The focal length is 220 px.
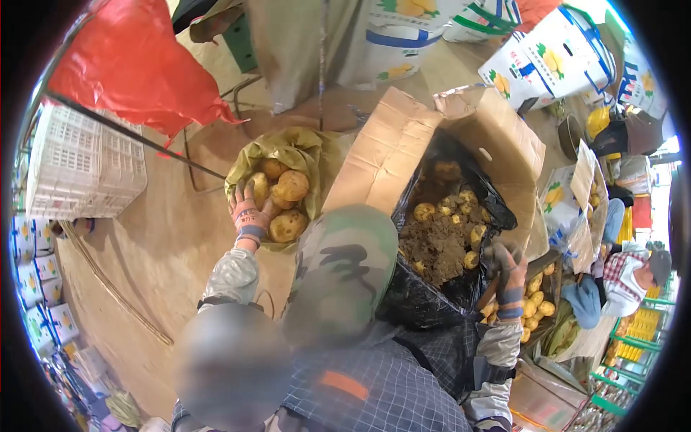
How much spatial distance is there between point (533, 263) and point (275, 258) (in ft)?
3.482

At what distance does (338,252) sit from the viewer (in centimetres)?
29.5

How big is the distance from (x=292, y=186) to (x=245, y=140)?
375 mm

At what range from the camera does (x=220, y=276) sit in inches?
14.95

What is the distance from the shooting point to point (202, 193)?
2.309 ft

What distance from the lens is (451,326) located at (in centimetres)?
47.1

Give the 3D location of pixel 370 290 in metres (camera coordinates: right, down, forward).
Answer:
(0.030, 0.101, 0.311)

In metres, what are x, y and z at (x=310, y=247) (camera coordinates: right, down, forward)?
(-0.060, 0.041, 0.333)

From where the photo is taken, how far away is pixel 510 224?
0.546 metres

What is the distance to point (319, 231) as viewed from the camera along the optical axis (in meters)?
0.333

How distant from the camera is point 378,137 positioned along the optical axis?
1.406ft

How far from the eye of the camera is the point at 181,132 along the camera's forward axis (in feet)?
2.262

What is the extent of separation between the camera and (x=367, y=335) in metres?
0.382

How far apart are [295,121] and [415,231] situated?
57.7cm

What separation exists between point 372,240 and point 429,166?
19.00 inches

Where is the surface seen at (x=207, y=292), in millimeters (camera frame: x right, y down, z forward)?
(-270, 136, 343)

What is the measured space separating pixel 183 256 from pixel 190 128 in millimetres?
532

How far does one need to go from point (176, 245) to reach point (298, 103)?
0.714 metres
